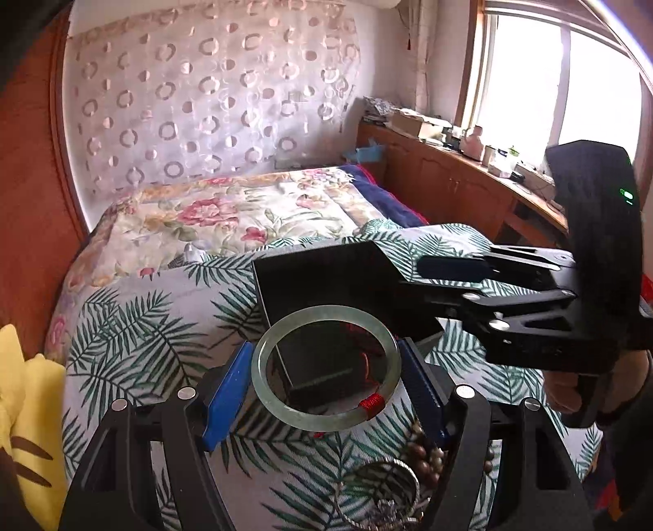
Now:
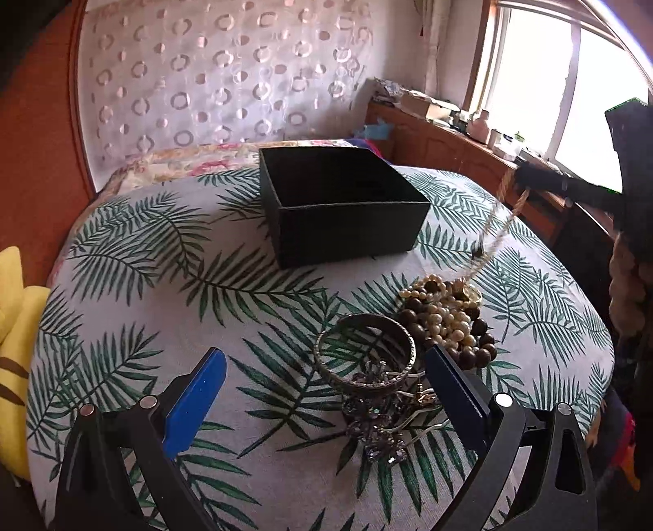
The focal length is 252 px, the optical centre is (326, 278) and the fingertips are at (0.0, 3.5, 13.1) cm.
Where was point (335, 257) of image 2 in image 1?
[346, 393]
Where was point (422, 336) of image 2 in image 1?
[427, 473]
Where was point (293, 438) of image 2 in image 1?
out of view
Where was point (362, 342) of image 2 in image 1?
[375, 479]
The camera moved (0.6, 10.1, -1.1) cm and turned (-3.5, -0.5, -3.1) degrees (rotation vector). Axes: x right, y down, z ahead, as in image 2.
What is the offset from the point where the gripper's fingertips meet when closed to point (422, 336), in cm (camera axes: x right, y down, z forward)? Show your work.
In image 1: (427, 473)
Lens distortion: too large to triangulate
Depth by eye ≈ 15.2 cm
Right of the camera ≈ 6.3 cm
Down from the camera ≈ 3.8 cm
Offset = (right, down, depth) - fingertips = (6.3, 3.8, 15.2) - (0.0, 3.5, 13.1) = (6.3, 0.3, 2.1) cm
Between the fingers? no
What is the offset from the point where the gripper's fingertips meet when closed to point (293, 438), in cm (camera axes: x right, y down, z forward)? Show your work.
In image 1: out of view, so can't triangulate
Depth by eye ≈ 11.4 cm
Right of the camera ≈ -1.7 cm
Down from the camera ≈ 8.6 cm
Offset = (right, down, depth) - fingertips = (-1.7, 8.6, 11.4) - (0.0, 3.5, 13.1) = (-1.7, 5.1, -1.7) cm
Between the fingers? no
